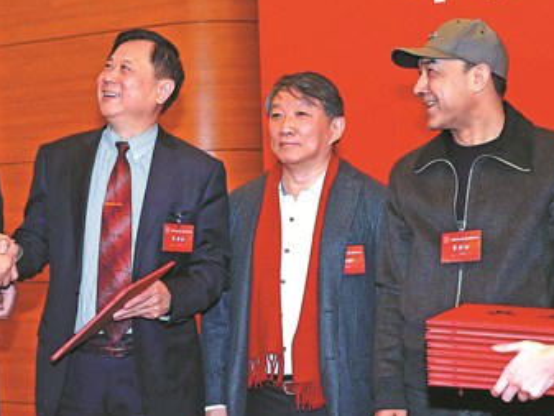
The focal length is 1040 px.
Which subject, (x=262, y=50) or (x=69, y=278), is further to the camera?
(x=262, y=50)

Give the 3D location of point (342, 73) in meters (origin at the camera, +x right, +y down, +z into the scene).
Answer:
(0.29, -0.59, 4.52)

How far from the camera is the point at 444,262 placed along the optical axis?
2848 millimetres

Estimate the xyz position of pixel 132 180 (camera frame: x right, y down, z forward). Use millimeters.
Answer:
(-437, -84, 3141)

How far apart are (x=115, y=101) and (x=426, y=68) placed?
3.10 ft

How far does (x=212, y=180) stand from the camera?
10.4 feet

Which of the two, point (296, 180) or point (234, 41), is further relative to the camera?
point (234, 41)

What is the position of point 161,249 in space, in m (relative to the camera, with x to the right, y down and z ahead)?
(-0.34, 0.12, 3.06)

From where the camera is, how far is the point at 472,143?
2985 millimetres

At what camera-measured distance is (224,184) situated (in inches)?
128

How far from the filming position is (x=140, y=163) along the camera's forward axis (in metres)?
3.17

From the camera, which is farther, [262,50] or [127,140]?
[262,50]

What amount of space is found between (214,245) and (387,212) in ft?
1.73

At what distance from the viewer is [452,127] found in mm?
2980

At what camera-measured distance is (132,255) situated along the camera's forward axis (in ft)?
10.0

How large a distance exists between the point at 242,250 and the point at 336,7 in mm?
1676

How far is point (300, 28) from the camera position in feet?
15.1

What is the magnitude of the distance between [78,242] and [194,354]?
0.48m

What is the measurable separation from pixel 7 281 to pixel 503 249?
129cm

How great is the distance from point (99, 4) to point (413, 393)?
300 cm

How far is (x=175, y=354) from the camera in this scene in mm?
3005
